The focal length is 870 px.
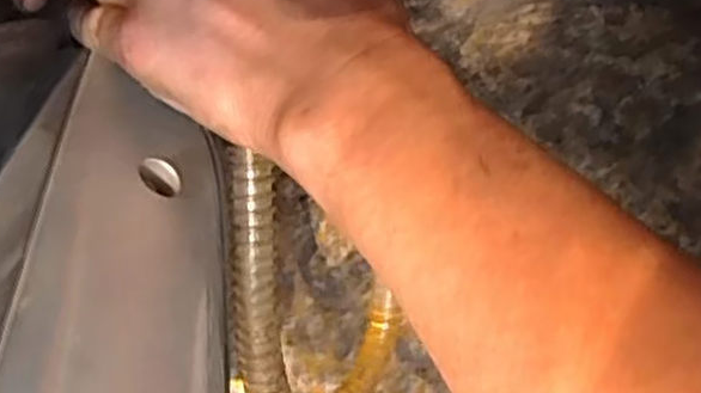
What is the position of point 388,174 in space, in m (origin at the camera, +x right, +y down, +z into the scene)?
(0.011, -0.006, 0.247)

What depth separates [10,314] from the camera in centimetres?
25.2

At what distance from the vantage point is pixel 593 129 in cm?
63.0

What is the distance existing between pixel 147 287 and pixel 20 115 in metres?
0.097

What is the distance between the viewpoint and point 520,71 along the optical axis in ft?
2.148

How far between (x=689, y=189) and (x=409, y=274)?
0.426m

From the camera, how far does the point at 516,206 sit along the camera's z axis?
233 mm

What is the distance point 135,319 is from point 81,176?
0.052 meters

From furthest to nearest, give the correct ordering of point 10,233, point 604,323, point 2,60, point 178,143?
point 2,60 → point 178,143 → point 10,233 → point 604,323

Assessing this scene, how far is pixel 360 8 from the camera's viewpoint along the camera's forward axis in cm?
28.7

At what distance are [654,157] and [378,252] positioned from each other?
43.0 centimetres

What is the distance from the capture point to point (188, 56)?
0.288 meters

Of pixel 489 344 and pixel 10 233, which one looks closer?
pixel 489 344

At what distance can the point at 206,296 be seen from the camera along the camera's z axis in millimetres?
298

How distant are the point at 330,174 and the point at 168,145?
8.7 centimetres

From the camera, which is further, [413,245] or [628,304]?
[413,245]

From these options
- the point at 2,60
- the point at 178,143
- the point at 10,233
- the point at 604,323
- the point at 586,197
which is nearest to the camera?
the point at 604,323

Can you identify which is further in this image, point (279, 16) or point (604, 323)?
point (279, 16)

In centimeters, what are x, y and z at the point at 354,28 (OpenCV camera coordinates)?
(0.1, -5.5, 27.7)

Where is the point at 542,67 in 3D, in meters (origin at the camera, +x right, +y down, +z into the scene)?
(0.149, -0.100, 0.656)

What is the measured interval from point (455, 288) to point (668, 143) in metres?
0.447

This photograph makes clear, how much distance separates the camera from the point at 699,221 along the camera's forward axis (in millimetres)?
593

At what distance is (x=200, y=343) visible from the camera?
28.6cm
